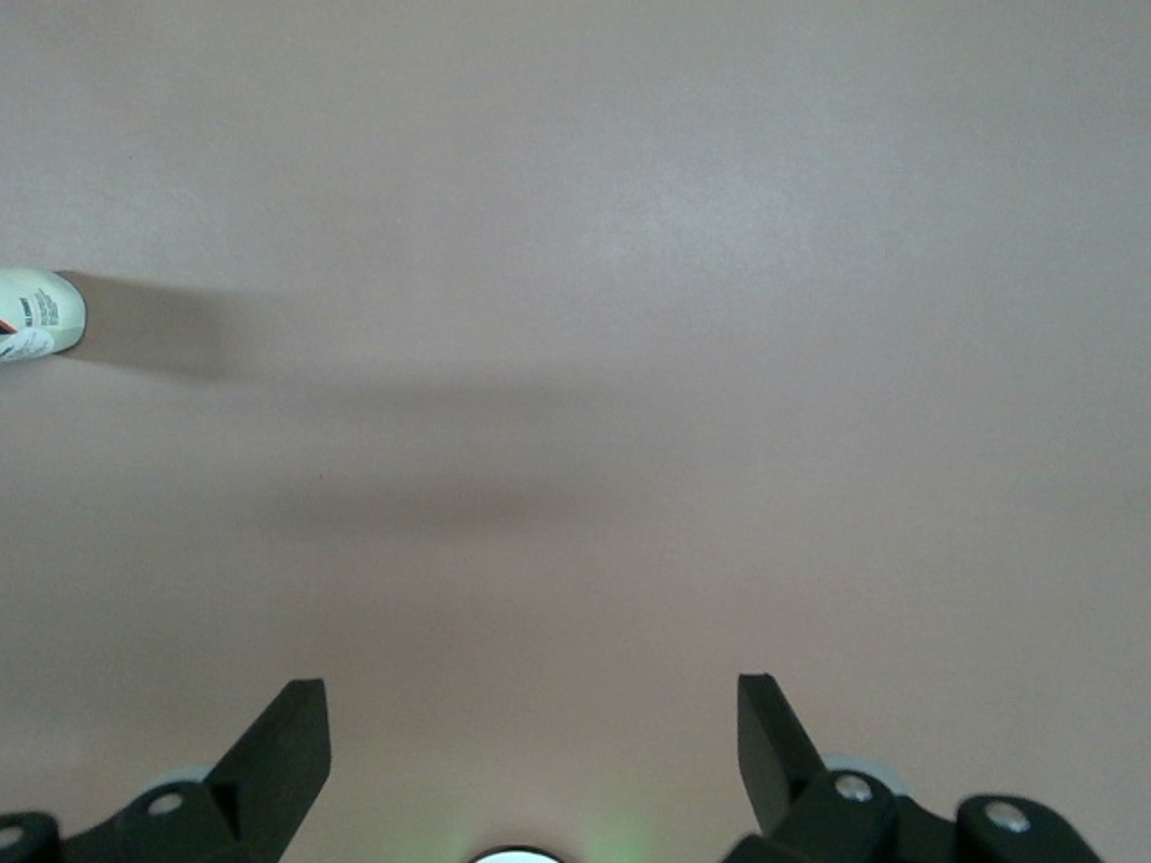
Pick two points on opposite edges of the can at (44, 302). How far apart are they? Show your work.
Physical size ≈ 6.9 cm
Opposite edges: (44, 270), (44, 355)
Size in pixels = 355 − 270 = 85 px
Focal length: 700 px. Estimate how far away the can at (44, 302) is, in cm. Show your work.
Depth = focal length × physical size ÷ size in pixels = 700 × 6.9 ÷ 85 = 56.8 cm
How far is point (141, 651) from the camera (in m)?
0.664
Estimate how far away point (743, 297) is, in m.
0.584
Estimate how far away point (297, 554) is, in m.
0.641
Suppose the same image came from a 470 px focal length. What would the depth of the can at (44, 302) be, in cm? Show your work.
Depth = focal length × physical size ÷ size in pixels = 470 × 6.9 ÷ 85 = 38.2 cm
